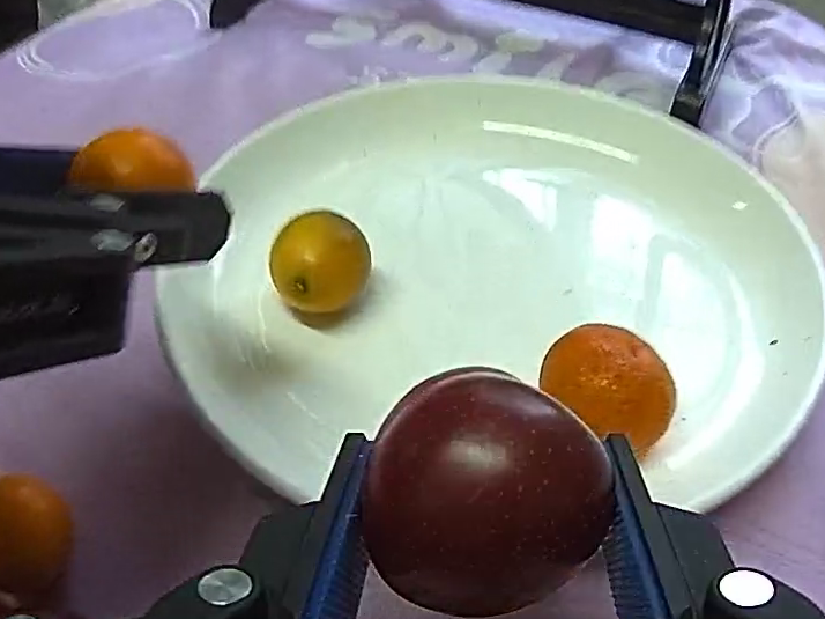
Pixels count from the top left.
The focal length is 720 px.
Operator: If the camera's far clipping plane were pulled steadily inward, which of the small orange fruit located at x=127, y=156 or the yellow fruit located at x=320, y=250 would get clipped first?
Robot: the yellow fruit
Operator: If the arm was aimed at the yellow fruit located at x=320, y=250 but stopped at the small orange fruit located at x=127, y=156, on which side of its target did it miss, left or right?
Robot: left
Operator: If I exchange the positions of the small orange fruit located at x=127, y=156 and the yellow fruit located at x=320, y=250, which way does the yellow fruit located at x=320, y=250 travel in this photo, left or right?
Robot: left
